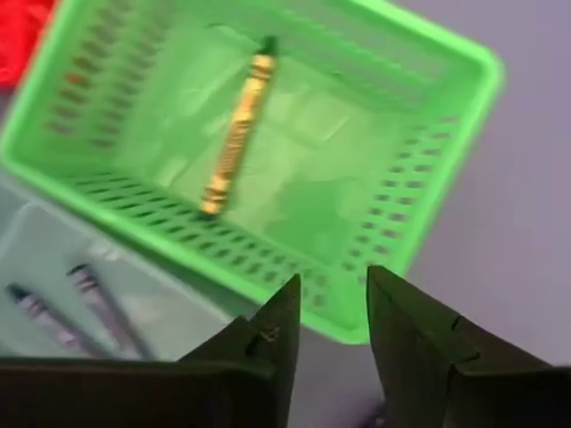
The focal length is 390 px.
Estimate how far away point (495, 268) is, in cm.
19.1
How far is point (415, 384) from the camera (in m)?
0.072
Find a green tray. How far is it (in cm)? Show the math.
Position in the image: (426, 178)
Edges: (54, 20), (436, 208)
Apparent span = √((436 − 54)² + (208 − 20)²) = 426 px
Physical span ≈ 15.3 cm
Depth = focal length × physical span / apparent span = 390 × 15.3 / 426 = 14.0 cm
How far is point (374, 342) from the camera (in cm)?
9.4
